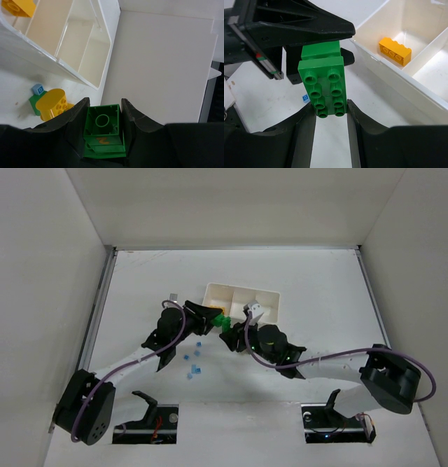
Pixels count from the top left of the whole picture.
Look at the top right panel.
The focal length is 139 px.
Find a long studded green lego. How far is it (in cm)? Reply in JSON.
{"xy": [325, 84], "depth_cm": 10.5}
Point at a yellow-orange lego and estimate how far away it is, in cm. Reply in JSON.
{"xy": [395, 51], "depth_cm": 25.9}
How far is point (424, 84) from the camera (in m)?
0.243
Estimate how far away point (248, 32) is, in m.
0.101
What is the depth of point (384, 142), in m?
0.040
